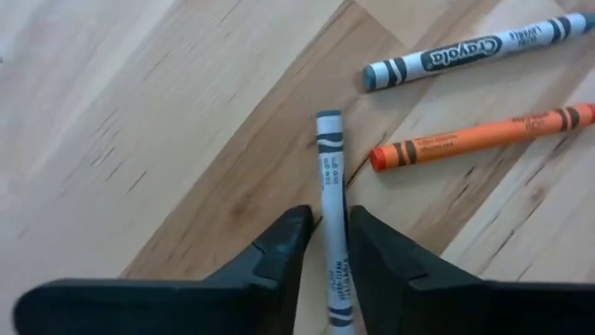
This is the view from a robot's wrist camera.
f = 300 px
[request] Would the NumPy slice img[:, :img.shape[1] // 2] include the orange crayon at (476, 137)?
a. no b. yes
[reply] a. no
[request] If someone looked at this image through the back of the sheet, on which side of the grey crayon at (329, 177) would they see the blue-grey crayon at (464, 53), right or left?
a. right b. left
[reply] b. left
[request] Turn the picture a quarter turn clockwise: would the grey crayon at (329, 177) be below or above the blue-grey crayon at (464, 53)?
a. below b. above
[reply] b. above
